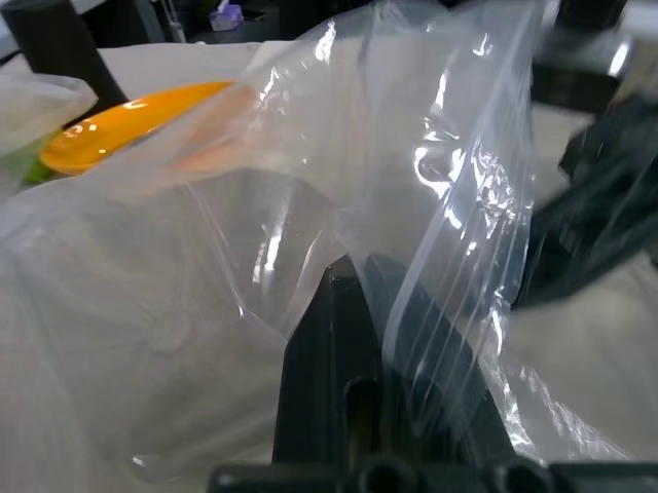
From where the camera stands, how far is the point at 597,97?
0.536 feet

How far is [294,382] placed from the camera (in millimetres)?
60

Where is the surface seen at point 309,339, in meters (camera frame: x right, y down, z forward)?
(-0.003, 0.015, 0.066)

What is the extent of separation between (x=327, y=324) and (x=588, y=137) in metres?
0.138

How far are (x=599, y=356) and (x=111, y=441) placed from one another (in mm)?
230

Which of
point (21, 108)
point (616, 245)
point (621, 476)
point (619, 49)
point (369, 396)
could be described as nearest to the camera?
point (621, 476)

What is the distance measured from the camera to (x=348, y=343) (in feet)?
0.209

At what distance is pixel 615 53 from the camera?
15.2cm

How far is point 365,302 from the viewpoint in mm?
70

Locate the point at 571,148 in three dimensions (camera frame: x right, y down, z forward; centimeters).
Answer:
(9.6, -3.9, 15.9)

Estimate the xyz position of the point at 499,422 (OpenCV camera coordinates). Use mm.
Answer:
(24, 25, 57)

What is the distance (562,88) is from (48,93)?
0.374 meters

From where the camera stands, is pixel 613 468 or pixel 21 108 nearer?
pixel 613 468

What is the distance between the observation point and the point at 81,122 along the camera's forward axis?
0.378m

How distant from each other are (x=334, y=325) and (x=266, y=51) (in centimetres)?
56.8

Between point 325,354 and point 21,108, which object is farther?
point 21,108

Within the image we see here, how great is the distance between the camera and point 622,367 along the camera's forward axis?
0.671ft

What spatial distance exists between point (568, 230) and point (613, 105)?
0.094m

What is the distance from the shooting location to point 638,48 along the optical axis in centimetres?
14.9

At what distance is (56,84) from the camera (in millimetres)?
339

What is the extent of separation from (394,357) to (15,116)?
1.241 ft

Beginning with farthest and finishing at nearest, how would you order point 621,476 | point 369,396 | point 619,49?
point 619,49, point 369,396, point 621,476

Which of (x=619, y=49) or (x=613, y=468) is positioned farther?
(x=619, y=49)
